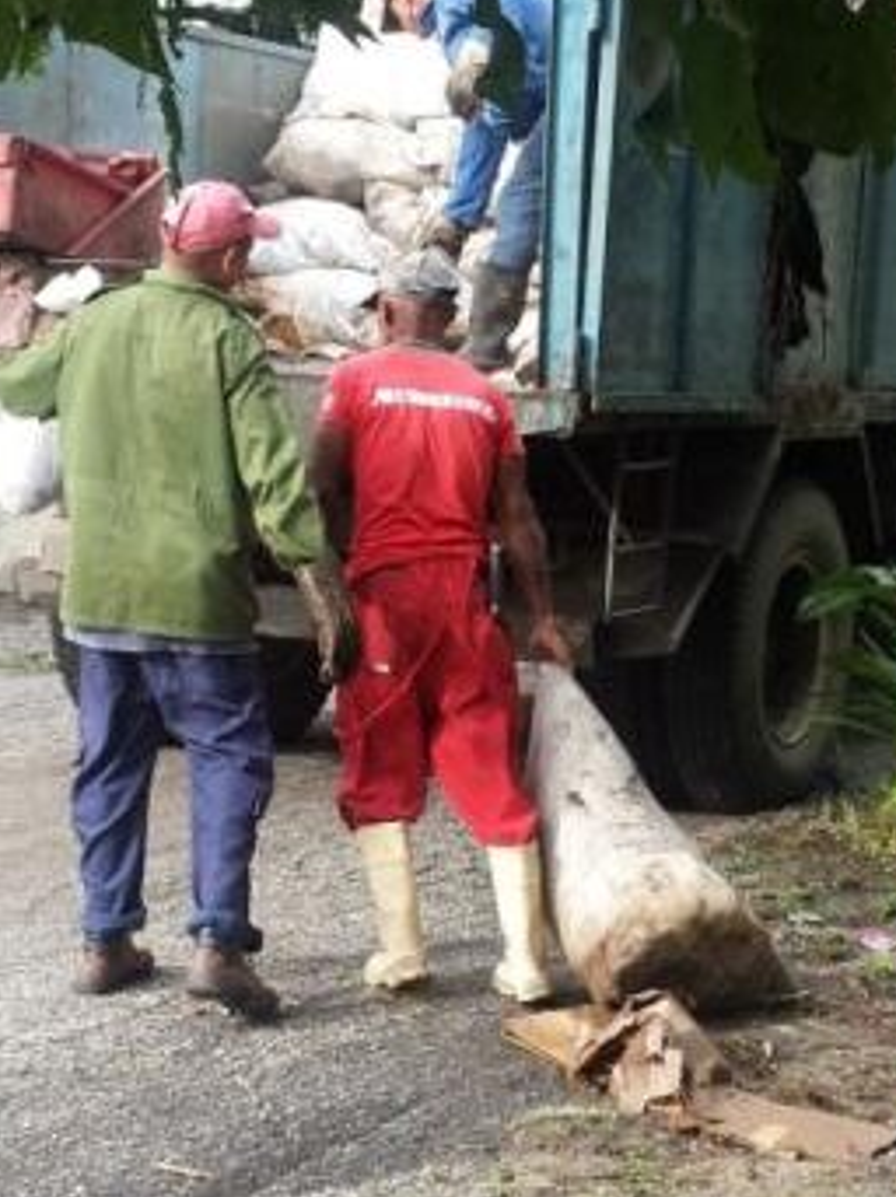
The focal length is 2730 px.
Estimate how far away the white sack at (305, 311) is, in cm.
745.1
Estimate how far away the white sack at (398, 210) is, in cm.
804.7
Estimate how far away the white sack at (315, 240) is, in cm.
778.9
